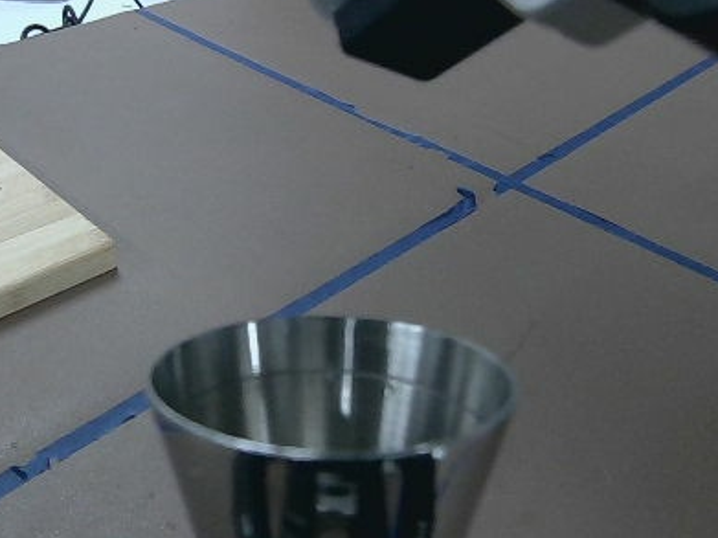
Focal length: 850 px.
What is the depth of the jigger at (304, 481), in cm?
10.3
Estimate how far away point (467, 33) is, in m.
0.127
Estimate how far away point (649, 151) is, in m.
0.580
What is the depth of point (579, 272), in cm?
45.9
